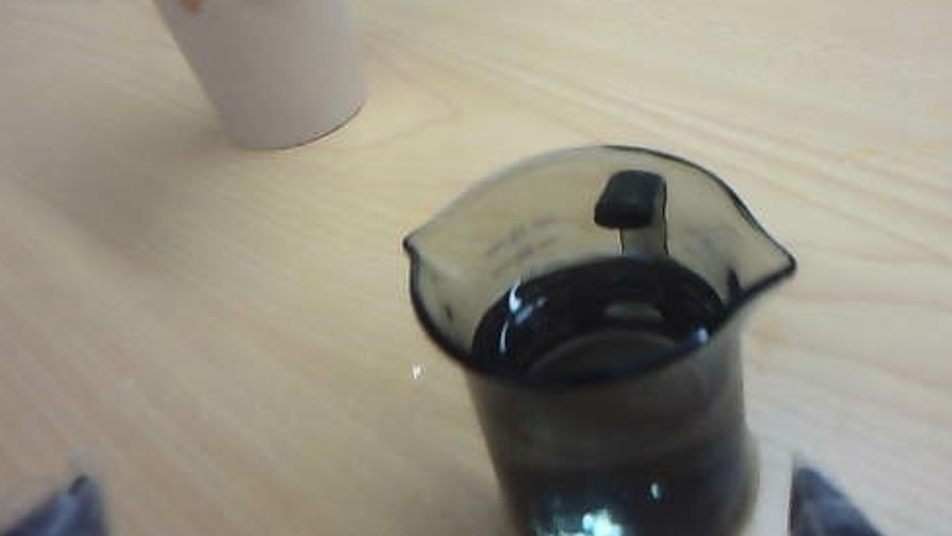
jaw tip to the cup seen at x=267, y=39 distance (inches): 8.5
